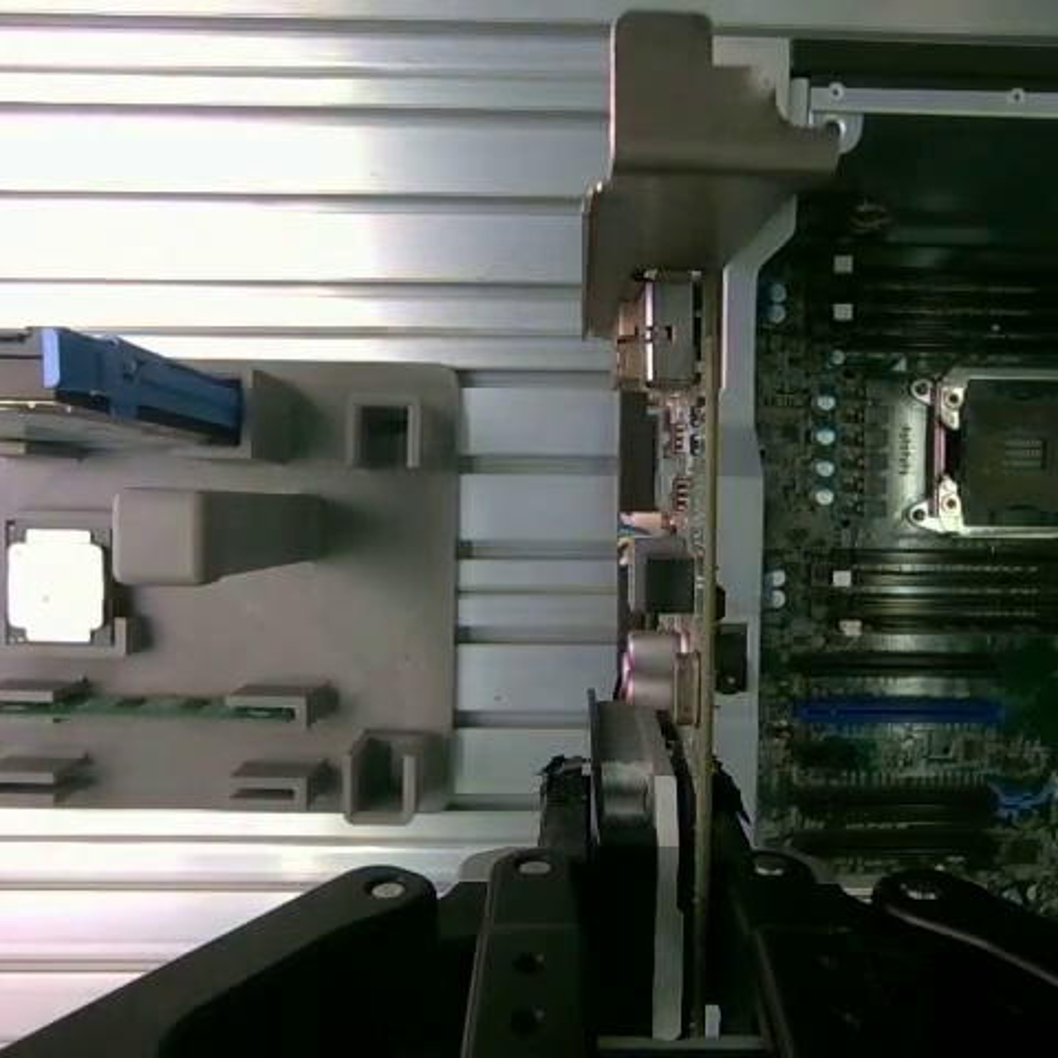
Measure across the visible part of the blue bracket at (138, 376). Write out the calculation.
Physical size ≈ 2.3 cm
Opposite edges: (127, 418), (145, 350)
Size in the image = √((145 - 127)² + (418 - 350)²) = 70 px
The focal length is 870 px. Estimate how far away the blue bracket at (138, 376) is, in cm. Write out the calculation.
Depth = focal length × physical size / size in the image = 870 × 2.3 / 70 = 28.6 cm
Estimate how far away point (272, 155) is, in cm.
39.7
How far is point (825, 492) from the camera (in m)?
0.376
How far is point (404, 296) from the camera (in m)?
0.400
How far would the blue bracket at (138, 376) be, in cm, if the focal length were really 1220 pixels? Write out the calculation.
Depth = focal length × physical size / size in the image = 1220 × 2.3 / 70 = 40.1 cm
